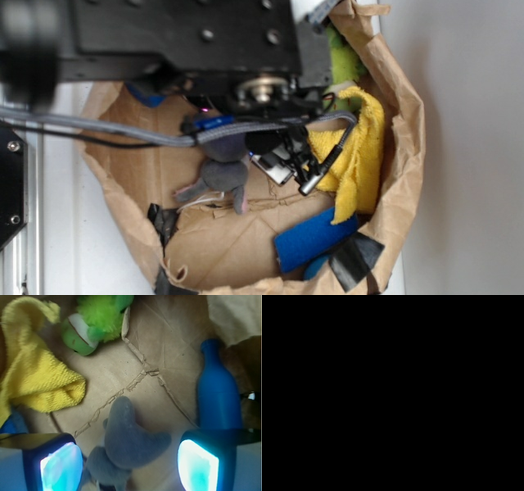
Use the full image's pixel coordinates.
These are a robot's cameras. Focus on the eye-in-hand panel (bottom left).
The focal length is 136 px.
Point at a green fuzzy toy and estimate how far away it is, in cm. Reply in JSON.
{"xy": [94, 319], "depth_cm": 10.7}
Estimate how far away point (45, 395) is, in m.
0.111
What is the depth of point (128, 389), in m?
0.135
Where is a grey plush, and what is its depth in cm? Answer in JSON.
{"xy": [127, 439], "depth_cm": 9.1}
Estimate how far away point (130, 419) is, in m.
0.093
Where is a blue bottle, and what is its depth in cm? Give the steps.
Pixel: (217, 395)
Endpoints: (198, 385), (236, 383)
Apparent size = sqrt((236 - 198)^2 + (385 - 383)^2) = 38 px
True size ≈ 3.0 cm
Distance from the camera = focal length * true size / apparent size = 136 * 3.0 / 38 = 10.7 cm
